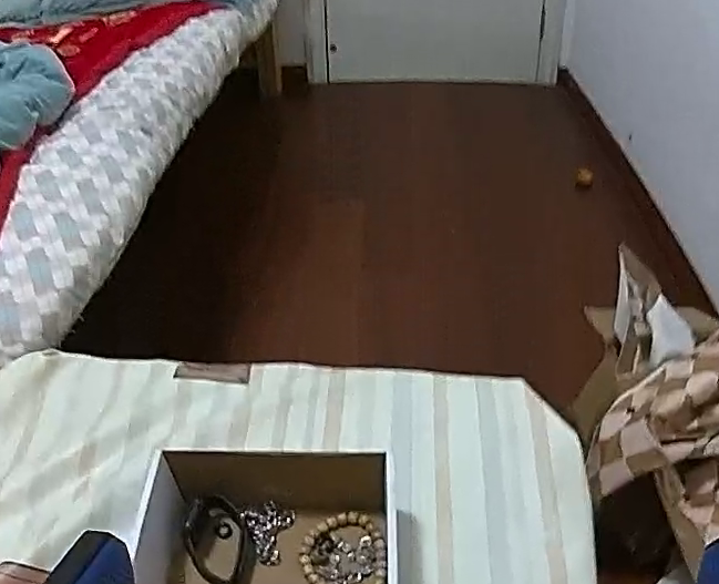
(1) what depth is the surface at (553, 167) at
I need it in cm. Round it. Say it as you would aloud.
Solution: one hundred ninety-three centimetres
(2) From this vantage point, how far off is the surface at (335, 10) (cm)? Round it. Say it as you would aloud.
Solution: two hundred thirty-three centimetres
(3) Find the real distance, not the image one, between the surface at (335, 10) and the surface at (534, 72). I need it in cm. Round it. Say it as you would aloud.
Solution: seventy-eight centimetres
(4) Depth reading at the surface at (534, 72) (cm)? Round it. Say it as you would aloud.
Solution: two hundred forty-six centimetres
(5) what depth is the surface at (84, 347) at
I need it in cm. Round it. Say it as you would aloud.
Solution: one hundred thirty-seven centimetres
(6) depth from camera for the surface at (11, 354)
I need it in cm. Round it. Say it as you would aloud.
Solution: seventy centimetres
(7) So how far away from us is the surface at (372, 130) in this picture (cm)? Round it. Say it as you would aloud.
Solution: two hundred fifteen centimetres
